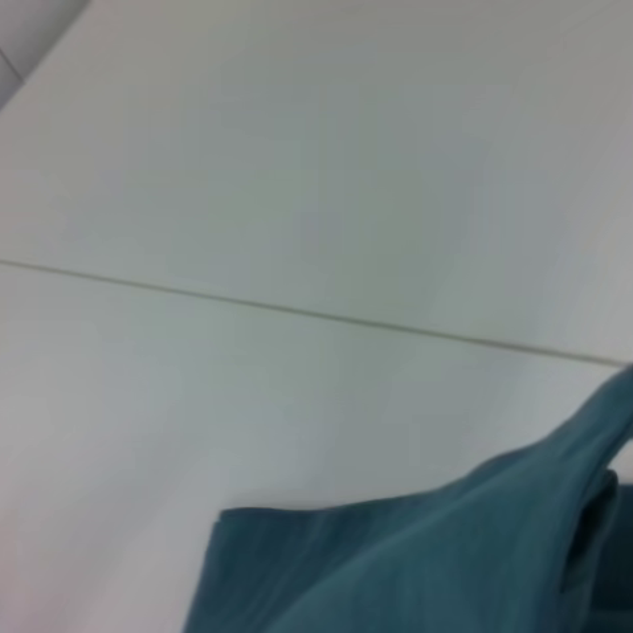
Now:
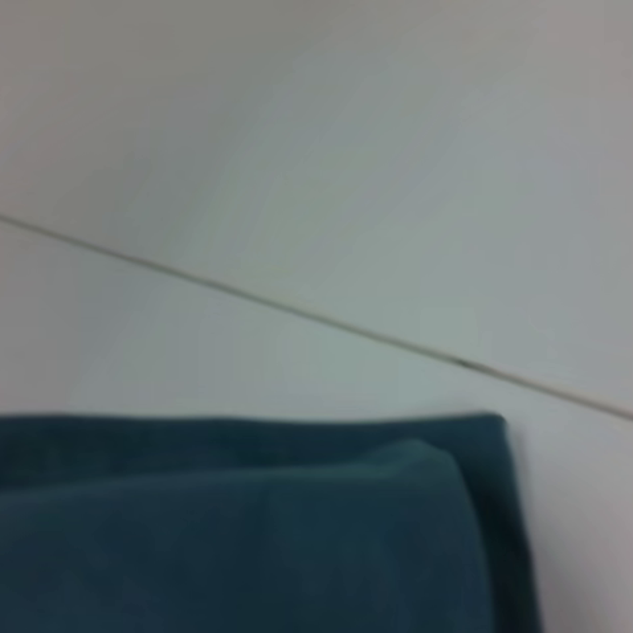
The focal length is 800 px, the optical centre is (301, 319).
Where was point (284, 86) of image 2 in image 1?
[612, 144]
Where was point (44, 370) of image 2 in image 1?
[460, 446]
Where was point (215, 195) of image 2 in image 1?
[570, 264]
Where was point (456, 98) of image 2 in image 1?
out of view
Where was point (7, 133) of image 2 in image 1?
[377, 246]
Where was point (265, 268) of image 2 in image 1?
out of view
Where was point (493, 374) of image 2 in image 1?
out of view
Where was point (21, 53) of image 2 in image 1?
[371, 174]
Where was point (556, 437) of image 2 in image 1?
out of view
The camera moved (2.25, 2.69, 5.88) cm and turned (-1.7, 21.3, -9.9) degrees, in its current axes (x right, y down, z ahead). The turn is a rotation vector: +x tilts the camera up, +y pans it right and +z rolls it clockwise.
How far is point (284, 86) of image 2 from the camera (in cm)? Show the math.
In image 1: (612, 144)
Lens distortion: small
Without the rotation = (612, 144) rotated by (1.7, -21.3, 9.9) degrees = (328, 160)
Parallax in y = 160 − 86 = 74 px
Pixels from centre = 160 − 319 = -159 px
Depth = (focal length × move down − pixels from centre × move ahead) ÷ parallax = (800 × 2.69 − (-159) × 5.88) ÷ 74 = (2152 − (-934.92)) ÷ 74 = 3086.92 ÷ 74 = 41.7 cm
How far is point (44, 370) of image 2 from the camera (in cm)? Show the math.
In image 1: (460, 446)
Lens distortion: small
Without the rotation = (460, 446) rotated by (1.7, -21.3, 9.9) degrees = (138, 421)
Parallax in x = 138 − 44 = 94 px
Pixels from centre = 138 − 301 = -163 px
Depth = (focal length × move right − pixels from centre × move ahead) ÷ parallax = (800 × 2.25 − (-163) × 5.88) ÷ 94 = (1800 − (-958.44)) ÷ 94 = 2758.44 ÷ 94 = 29.3 cm
